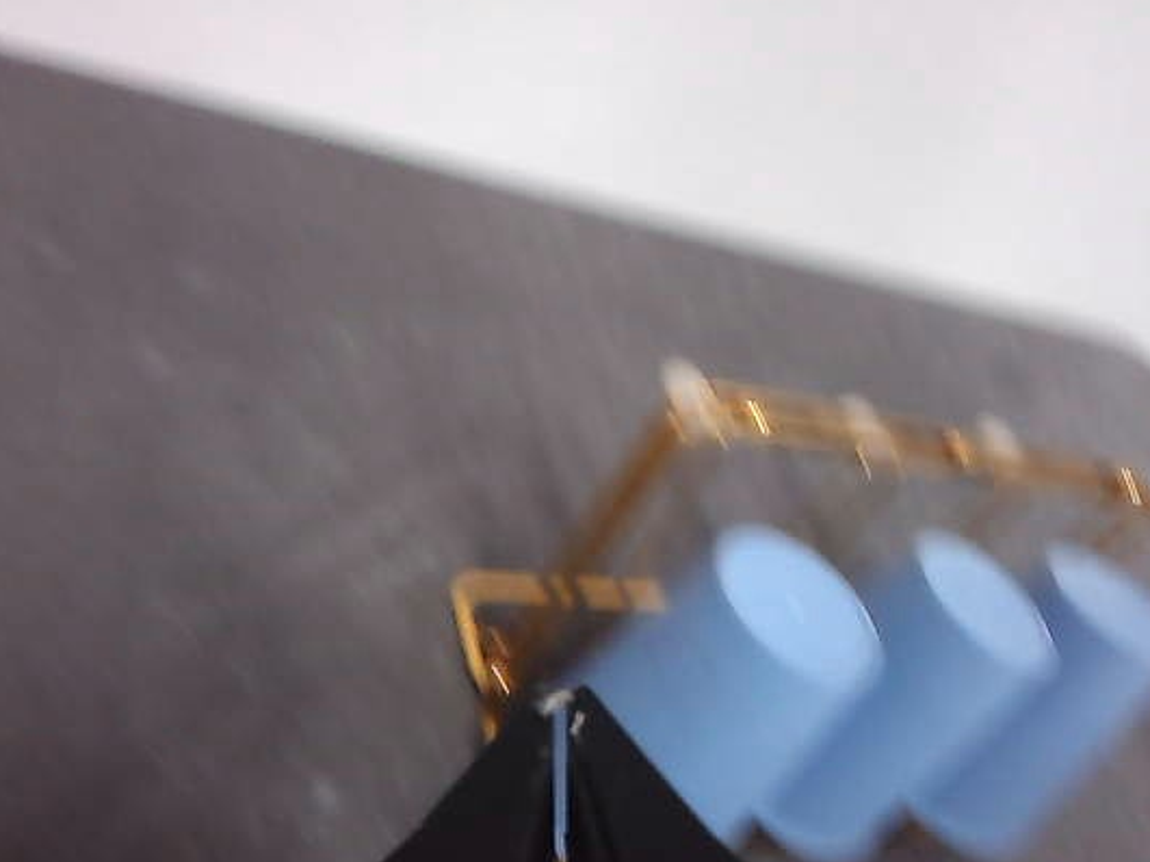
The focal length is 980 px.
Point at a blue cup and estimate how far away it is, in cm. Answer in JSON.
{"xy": [1118, 642], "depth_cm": 35.6}
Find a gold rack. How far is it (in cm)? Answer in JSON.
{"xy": [724, 414], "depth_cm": 30.8}
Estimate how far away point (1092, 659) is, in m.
0.360
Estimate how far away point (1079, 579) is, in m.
0.376
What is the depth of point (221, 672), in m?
0.367
